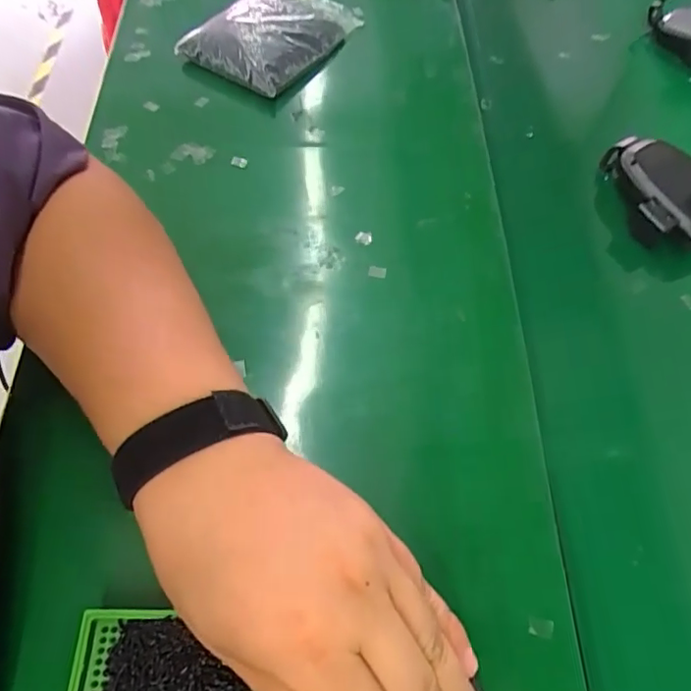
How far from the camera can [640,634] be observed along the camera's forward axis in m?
0.515

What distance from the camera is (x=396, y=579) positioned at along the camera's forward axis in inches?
8.38

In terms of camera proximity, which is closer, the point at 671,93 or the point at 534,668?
the point at 534,668

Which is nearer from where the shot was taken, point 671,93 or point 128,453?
point 128,453

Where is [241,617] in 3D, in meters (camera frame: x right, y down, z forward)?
(-0.035, 0.093, 0.192)

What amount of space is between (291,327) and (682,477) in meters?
0.385

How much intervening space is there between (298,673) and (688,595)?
470 millimetres

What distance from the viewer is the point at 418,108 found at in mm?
484

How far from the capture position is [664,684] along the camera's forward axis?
0.503 m

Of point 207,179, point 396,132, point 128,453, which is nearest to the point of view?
point 128,453

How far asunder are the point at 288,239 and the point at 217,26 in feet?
0.750

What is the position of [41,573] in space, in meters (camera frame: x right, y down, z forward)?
(-0.164, 0.123, 0.303)

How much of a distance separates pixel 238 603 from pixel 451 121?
41.2 centimetres

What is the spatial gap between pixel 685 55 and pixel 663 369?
0.311m

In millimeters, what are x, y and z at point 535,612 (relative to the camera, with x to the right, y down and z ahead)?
(105, 147, 307)

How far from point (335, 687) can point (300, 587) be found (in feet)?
0.107

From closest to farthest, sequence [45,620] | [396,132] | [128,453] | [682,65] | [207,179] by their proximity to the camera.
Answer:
[128,453], [45,620], [207,179], [396,132], [682,65]

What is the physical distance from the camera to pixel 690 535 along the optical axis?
0.501 m

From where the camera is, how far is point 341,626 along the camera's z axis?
190 mm

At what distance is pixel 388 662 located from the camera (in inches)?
7.69

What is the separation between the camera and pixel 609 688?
518mm

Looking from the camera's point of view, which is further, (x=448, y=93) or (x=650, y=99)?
(x=650, y=99)

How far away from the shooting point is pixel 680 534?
0.504m
